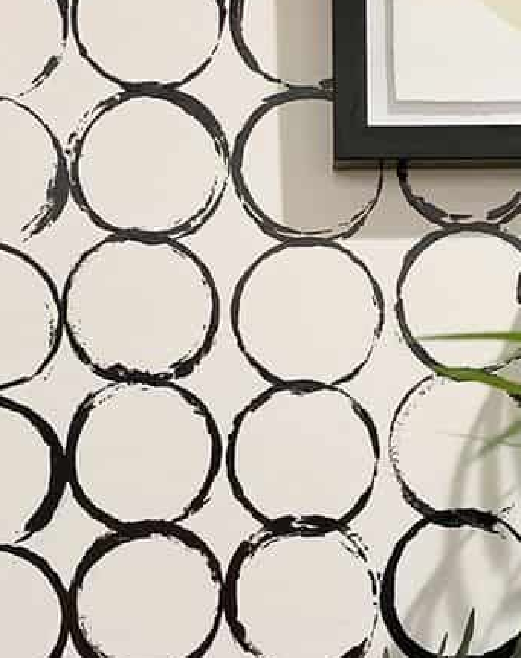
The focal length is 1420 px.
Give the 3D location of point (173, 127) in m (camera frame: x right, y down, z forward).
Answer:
(-0.06, -0.15, 1.06)

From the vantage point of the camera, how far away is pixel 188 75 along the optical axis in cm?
107

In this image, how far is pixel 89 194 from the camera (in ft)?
3.48

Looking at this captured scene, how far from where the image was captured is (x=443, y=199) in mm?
1063

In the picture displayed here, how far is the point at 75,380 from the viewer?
3.46ft

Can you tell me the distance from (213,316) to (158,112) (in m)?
0.16

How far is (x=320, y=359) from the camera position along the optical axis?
106 centimetres

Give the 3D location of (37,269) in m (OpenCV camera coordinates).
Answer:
(-0.16, -0.04, 1.06)

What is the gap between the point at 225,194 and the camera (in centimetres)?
106

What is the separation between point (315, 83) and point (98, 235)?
20 centimetres

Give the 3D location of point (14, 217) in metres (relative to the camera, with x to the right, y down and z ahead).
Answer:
(-0.18, -0.08, 1.06)

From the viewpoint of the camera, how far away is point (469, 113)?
1047mm

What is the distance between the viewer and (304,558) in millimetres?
1045

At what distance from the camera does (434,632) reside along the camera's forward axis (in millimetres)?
1042

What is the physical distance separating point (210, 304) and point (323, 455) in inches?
5.5

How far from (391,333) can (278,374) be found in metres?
0.09

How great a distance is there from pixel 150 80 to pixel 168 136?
4 centimetres

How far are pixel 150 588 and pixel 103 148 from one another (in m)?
0.33
